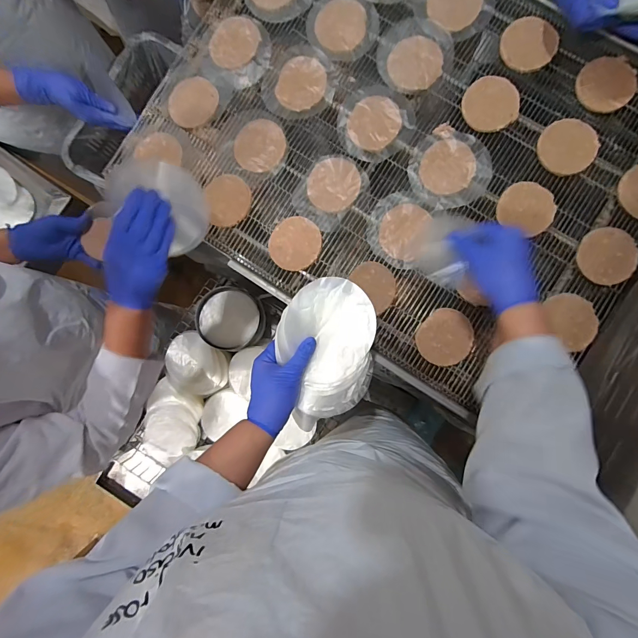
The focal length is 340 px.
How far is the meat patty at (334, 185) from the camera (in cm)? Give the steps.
Endpoints: (333, 157), (333, 213)
True span ≈ 9.0 cm
Span in the image = 213 - 157 = 56 px
Depth = focal length * true span / span in the image = 340 * 9.0 / 56 = 54.6 cm
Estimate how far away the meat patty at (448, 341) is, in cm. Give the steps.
Endpoints: (414, 337), (474, 337)
True span ≈ 9.1 cm
Span in the image = 474 - 414 = 60 px
Depth = focal length * true span / span in the image = 340 * 9.1 / 60 = 51.6 cm
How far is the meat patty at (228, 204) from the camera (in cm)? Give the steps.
Endpoints: (227, 174), (227, 228)
True span ≈ 8.7 cm
Span in the image = 228 - 174 = 54 px
Depth = focal length * true span / span in the image = 340 * 8.7 / 54 = 54.8 cm
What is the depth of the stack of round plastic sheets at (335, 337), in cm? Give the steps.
Endpoints: (313, 280), (312, 428)
True span ≈ 18.8 cm
Span in the image = sqrt((313 - 312)^2 + (428 - 280)^2) = 148 px
Depth = focal length * true span / span in the image = 340 * 18.8 / 148 = 43.2 cm
